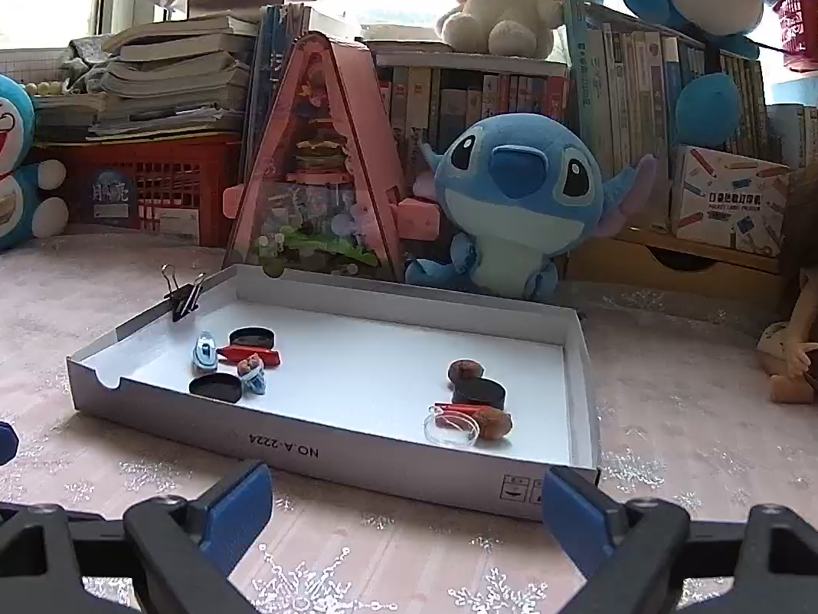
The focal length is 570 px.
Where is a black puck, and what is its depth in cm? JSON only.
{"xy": [472, 389], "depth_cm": 36.4}
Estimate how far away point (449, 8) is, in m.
0.687
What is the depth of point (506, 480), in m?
0.259
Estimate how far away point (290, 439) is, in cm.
27.5
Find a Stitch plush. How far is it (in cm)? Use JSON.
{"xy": [523, 189], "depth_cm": 45.0}
